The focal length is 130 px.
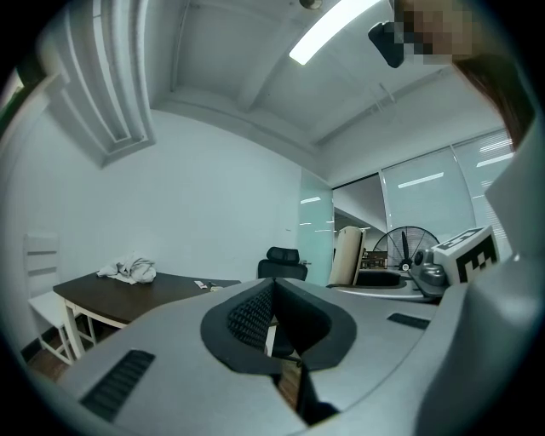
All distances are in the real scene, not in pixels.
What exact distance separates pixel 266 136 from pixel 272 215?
152.0cm

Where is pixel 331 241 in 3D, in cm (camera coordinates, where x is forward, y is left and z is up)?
(227.0, -108.1, -45.0)

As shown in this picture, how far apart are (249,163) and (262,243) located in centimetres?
108.9

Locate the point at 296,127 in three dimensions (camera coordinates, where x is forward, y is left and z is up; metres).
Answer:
(2.527, -0.515, 2.028)

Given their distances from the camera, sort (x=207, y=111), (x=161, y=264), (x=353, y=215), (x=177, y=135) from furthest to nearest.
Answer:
(x=353, y=215), (x=207, y=111), (x=177, y=135), (x=161, y=264)

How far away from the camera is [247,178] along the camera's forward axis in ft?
5.31

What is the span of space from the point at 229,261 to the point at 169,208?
2.800ft

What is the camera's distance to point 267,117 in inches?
85.10

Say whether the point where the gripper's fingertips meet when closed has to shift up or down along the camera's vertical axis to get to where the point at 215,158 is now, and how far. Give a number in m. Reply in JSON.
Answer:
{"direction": "up", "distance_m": 0.776}

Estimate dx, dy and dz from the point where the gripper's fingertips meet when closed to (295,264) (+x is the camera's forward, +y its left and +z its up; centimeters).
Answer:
(128.9, -23.2, -48.0)

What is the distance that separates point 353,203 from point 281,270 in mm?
2999

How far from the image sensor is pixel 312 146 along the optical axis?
272.6 centimetres

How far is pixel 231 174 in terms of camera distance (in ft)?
4.95

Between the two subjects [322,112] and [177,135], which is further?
[322,112]

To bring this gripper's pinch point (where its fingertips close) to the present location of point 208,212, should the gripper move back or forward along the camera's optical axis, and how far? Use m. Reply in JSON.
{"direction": "forward", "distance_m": 1.200}

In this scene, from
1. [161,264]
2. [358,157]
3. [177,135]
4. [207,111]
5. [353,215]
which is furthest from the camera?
[353,215]

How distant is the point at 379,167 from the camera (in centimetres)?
170.7

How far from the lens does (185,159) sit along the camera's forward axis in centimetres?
124.0

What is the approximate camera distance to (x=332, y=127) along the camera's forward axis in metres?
2.26

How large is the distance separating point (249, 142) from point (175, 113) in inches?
49.92

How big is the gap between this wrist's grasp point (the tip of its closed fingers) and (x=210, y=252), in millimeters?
1369

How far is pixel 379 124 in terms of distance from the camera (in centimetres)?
170.2

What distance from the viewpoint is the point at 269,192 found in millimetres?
1765

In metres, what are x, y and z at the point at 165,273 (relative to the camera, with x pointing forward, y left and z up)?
(0.982, 1.057, -0.552)

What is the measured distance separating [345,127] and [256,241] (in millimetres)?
2991

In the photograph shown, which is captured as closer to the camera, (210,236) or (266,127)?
(210,236)

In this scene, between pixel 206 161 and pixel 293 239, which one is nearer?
pixel 206 161
